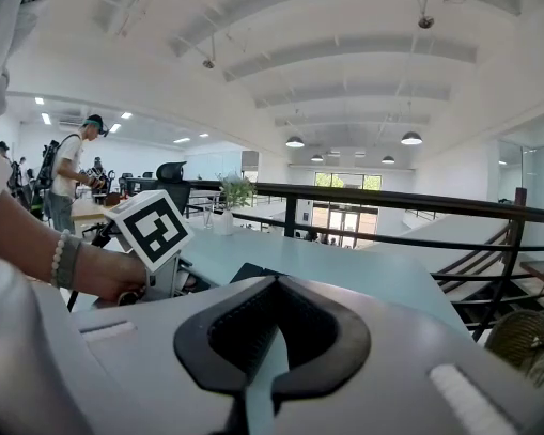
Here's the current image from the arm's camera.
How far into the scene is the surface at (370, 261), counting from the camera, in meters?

0.568 meters, roughly.

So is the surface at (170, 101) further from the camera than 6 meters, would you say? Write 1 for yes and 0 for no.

0

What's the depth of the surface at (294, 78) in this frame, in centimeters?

It's 315.2 centimeters away.

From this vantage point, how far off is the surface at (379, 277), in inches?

Its depth is about 17.8 inches.

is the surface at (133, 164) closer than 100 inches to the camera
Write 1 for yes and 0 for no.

0

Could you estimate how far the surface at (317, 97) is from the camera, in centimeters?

Roughly 361.3 centimeters.

